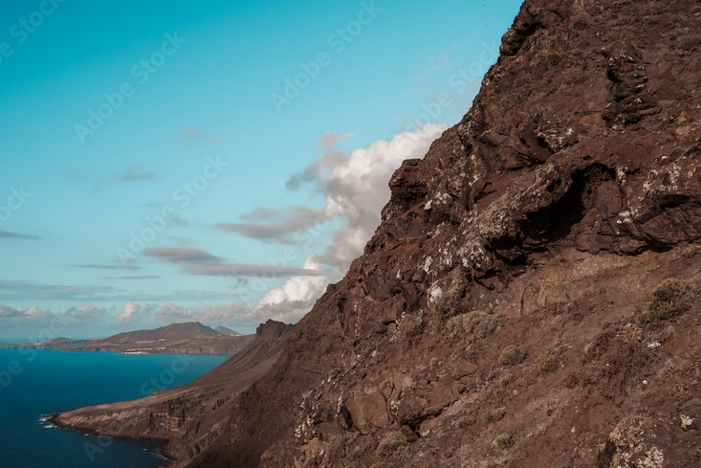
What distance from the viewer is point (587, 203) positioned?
57.9 ft

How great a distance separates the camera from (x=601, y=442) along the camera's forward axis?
365 inches

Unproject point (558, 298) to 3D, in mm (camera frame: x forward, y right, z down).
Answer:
(16843, 7652, 2377)

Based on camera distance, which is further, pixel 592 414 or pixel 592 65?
pixel 592 65

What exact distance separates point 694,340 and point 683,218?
5707 millimetres

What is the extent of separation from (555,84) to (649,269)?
38.1 ft

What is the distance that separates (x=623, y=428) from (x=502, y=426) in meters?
4.37

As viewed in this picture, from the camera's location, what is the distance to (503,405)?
13.2 metres

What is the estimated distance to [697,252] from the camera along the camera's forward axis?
1372cm

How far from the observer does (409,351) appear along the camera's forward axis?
19.8 metres

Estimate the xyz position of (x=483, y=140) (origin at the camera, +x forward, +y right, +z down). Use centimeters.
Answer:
(2376, 679, -472)

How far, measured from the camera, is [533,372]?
1352 cm

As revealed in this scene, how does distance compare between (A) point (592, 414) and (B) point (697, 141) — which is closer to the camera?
(A) point (592, 414)

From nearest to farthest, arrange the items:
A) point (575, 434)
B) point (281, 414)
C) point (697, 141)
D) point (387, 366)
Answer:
point (575, 434) → point (697, 141) → point (387, 366) → point (281, 414)

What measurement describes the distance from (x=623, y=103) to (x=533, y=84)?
5.87 m

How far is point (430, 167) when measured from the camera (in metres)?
29.6

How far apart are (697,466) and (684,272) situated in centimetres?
836

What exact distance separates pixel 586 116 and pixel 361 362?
1504cm

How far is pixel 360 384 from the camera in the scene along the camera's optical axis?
19.8 metres

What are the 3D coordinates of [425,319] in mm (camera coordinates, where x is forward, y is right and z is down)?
(21002, 3396, 3865)

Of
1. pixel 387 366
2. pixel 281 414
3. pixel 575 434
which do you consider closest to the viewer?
pixel 575 434

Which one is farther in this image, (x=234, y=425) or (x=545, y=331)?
(x=234, y=425)

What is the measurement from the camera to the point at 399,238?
97.1 ft
